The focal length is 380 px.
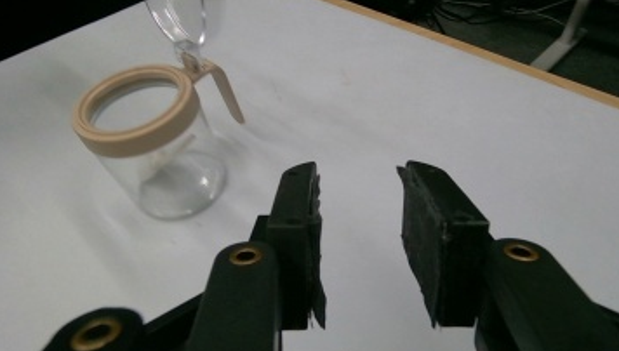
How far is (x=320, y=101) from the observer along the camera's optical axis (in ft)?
1.235

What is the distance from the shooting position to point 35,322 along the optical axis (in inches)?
10.36

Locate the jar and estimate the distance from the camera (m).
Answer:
(157, 145), 0.243 m

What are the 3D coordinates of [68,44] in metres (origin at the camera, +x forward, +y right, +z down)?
(0.499, -0.311, -0.170)

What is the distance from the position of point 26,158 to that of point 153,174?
190 millimetres

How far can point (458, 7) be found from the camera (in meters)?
1.766

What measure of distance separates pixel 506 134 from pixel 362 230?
0.534 feet

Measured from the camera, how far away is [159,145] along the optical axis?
0.798ft

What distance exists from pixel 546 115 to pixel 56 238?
1.410 feet

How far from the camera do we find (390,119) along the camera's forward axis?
13.81 inches

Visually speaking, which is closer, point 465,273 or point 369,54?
point 465,273

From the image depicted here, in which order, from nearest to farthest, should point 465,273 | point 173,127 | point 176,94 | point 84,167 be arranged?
point 465,273, point 173,127, point 176,94, point 84,167

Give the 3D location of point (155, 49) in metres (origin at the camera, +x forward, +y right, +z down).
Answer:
(0.472, -0.189, -0.156)

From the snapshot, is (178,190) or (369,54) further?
(369,54)

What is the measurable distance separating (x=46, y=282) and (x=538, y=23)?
1967mm

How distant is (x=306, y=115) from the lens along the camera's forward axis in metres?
0.366

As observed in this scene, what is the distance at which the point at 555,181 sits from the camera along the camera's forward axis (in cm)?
28.8

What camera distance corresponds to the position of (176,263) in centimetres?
28.0
